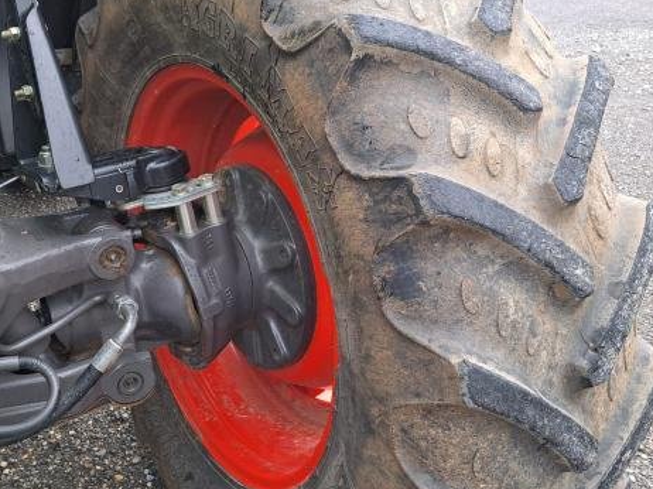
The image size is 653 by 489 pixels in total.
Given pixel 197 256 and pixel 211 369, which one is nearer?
pixel 197 256

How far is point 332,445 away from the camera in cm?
152

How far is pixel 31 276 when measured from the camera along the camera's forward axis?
4.91 feet

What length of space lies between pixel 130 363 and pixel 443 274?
2.21ft

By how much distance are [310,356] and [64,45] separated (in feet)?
3.02

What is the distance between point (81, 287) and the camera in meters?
1.63

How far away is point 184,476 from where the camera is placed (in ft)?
6.54

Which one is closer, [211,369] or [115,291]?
[115,291]

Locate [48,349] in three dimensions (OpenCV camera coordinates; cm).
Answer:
(-52, 20, 169)

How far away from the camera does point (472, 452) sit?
1.30 m

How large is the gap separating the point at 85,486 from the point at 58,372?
75 cm

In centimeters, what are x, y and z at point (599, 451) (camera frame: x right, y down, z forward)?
(40, 31, 141)

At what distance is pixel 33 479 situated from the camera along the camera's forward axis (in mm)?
2233

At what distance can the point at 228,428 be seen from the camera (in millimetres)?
2014

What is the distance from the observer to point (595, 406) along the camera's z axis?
4.53 ft

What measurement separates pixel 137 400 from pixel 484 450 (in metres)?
0.69

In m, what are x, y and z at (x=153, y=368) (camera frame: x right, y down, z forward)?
(-0.32, 0.23, 1.70)

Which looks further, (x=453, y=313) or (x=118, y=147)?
(x=118, y=147)

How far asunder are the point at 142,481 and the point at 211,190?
36.4 inches

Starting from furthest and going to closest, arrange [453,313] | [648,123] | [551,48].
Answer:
[648,123], [551,48], [453,313]

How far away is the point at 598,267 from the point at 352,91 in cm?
44

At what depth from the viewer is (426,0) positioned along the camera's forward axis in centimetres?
132

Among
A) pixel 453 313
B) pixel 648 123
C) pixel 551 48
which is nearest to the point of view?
pixel 453 313
